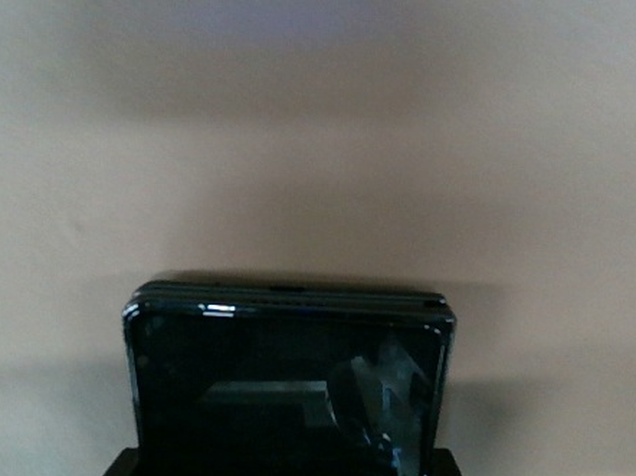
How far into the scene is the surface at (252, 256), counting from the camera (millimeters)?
about 131 mm

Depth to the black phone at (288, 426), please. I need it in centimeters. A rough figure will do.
about 13 cm

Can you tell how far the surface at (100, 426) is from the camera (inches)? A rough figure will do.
about 6 in

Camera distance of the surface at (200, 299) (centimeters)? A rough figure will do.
about 12 cm

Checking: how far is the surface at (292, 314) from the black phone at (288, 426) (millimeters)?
about 31 mm

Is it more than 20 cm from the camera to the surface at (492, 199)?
no

